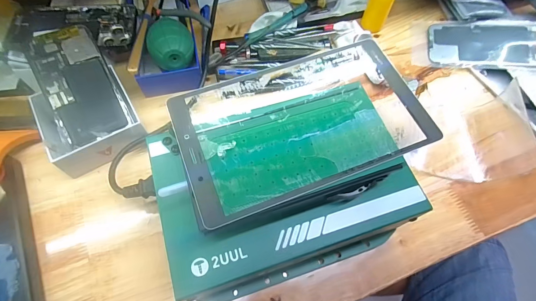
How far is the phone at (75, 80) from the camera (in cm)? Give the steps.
Edges: (55, 30), (101, 138)
Actual span parallel to the image plane ~ 14.6 cm
Apparent span = sqrt((101 - 55)**2 + (138 - 30)**2) = 117 px
Focal length ~ 300 px
Distance = focal length * actual span / apparent span = 300 * 14.6 / 117 = 37.4 cm
